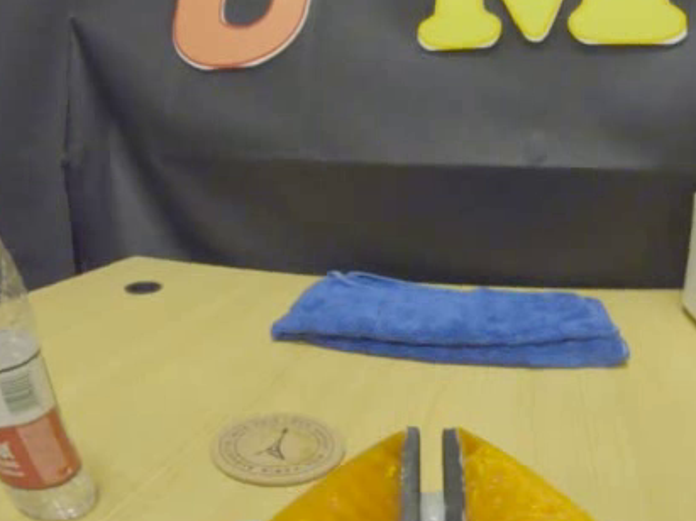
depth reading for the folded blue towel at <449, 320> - 54 cm
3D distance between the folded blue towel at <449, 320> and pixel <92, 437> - 36 cm
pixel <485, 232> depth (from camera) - 68 cm
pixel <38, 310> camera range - 65 cm
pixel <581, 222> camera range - 62 cm
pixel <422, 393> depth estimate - 44 cm
